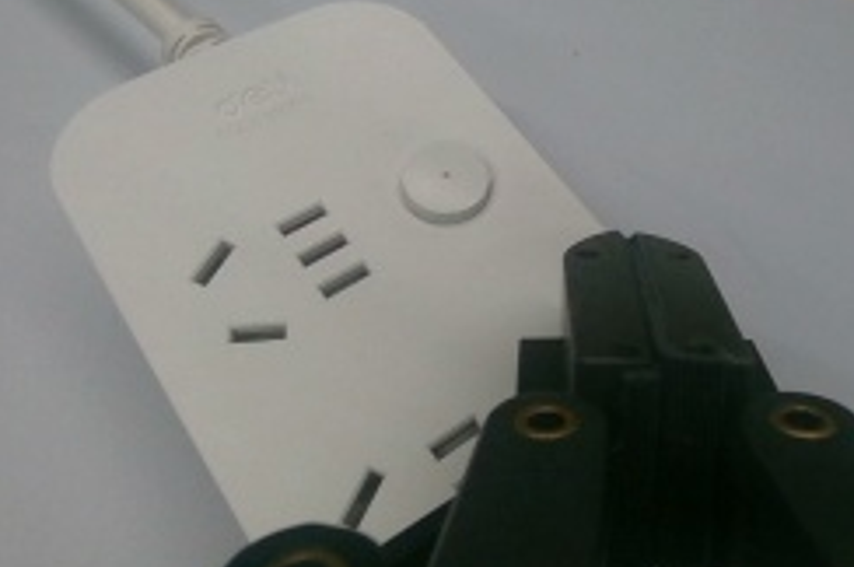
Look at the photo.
Query: Give your best guess for how wide the round switch button seen at (446, 183) is.
Result: 1.4 cm
Query: Let me know the depth of the round switch button seen at (446, 183).
Result: 12.1 cm
